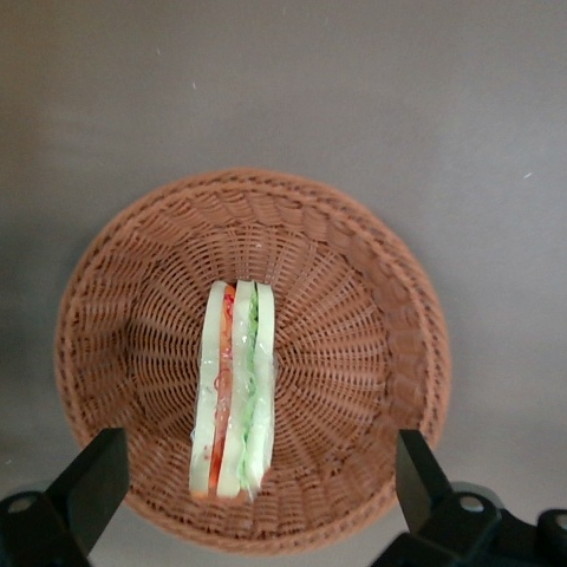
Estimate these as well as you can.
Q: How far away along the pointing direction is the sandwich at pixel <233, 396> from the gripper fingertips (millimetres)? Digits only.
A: 135
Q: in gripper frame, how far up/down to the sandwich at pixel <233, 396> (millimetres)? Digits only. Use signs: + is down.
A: 41
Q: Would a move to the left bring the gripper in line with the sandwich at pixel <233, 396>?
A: Yep.
